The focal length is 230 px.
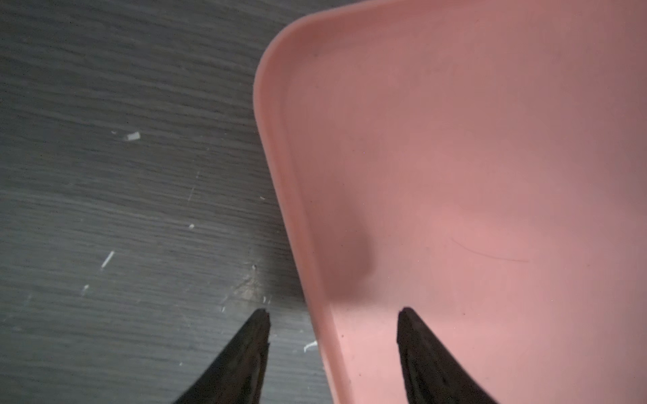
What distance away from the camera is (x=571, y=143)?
0.12m

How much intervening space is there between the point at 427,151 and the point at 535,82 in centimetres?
6.7

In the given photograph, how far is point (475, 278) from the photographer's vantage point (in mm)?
126

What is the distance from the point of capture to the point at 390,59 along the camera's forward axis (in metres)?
0.11

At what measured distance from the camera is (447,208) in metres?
0.12

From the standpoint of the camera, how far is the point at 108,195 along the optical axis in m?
0.11

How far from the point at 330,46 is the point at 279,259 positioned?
0.333 ft

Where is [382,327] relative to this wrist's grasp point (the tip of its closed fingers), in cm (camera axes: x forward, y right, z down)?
(3.1, 2.9, 1.9)

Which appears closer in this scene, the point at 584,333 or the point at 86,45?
the point at 86,45

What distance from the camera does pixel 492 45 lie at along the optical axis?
114mm

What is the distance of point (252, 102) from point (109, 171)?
0.07 meters

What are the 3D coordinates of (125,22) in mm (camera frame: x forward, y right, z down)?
(101, -93, -71)

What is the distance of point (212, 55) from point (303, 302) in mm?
123

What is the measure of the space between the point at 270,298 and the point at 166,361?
0.196ft

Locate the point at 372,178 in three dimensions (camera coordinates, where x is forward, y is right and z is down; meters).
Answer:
(0.117, 0.021, -0.007)

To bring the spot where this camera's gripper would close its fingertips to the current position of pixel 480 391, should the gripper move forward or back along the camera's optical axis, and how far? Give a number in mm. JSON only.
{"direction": "back", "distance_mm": 37}

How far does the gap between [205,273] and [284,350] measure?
0.188ft

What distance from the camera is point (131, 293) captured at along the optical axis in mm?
112

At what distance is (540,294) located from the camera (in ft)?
0.43

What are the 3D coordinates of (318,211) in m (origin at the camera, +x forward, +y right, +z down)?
(0.116, -0.007, 0.009)

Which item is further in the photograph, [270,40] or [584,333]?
[584,333]

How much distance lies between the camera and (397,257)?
4.80 inches

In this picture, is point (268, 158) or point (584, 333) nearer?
point (268, 158)

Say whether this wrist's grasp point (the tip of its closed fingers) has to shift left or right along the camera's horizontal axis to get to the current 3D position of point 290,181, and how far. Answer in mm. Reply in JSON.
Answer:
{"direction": "left", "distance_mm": 20}

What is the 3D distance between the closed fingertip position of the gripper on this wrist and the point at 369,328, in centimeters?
4.1
